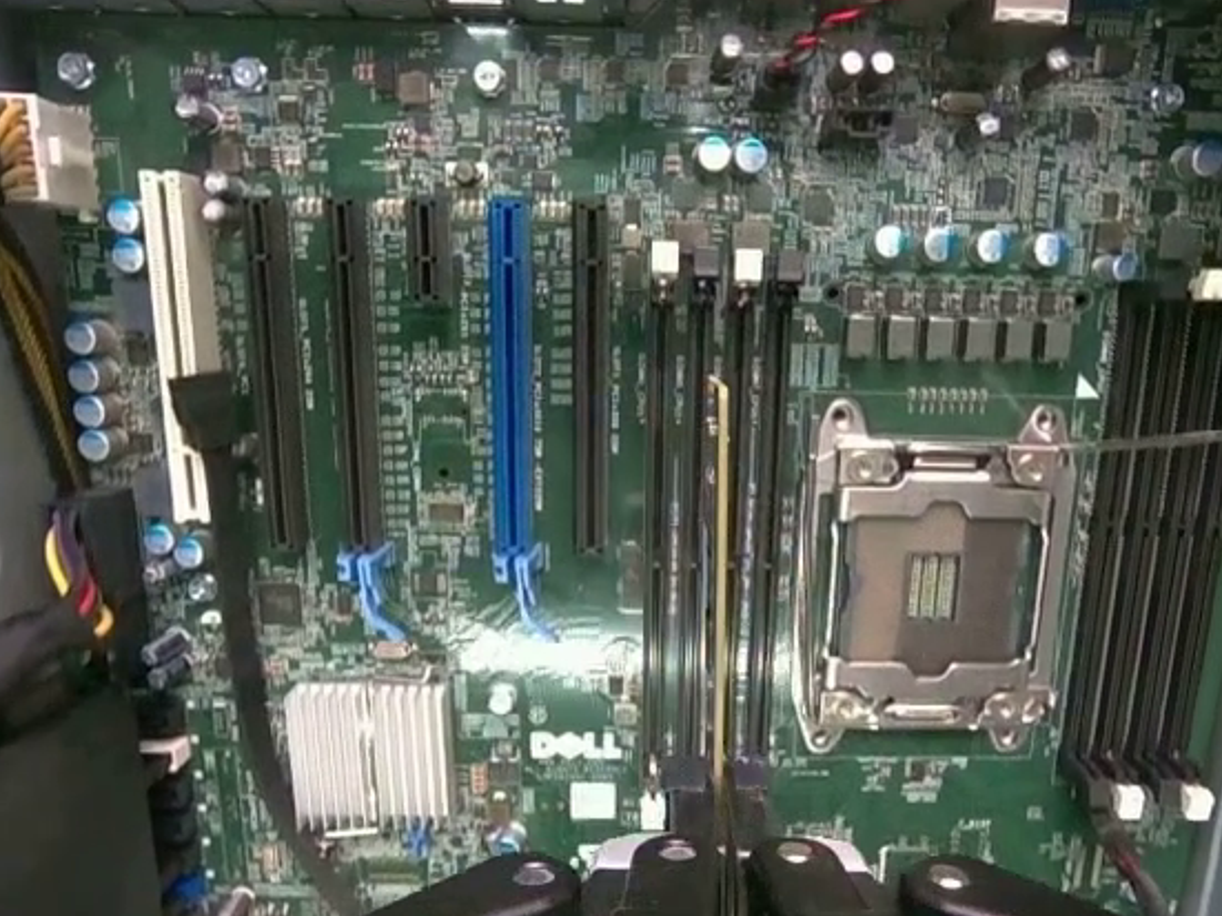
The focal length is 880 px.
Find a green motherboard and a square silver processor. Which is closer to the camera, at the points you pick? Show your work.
Green motherboard: at (378, 151), depth ≈ 21.8 cm
Square silver processor: at (930, 562), depth ≈ 24.3 cm
Comparison: 21.8 < 24.3
Closer: green motherboard
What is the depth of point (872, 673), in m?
0.247
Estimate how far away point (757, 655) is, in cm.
25.0
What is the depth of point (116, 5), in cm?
20.5
